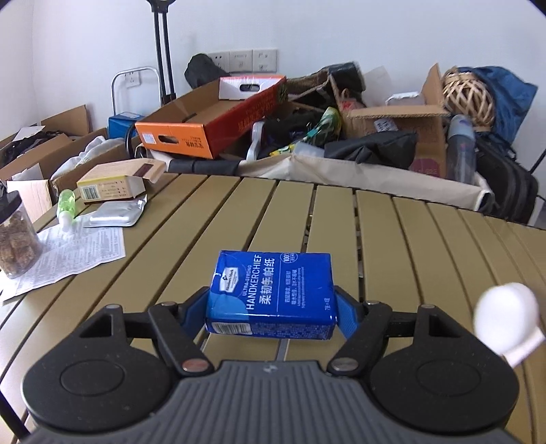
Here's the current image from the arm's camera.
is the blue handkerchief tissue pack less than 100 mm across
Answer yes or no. Yes.
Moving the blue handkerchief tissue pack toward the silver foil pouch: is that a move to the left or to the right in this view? Left.
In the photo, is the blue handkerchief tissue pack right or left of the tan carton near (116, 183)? Right.
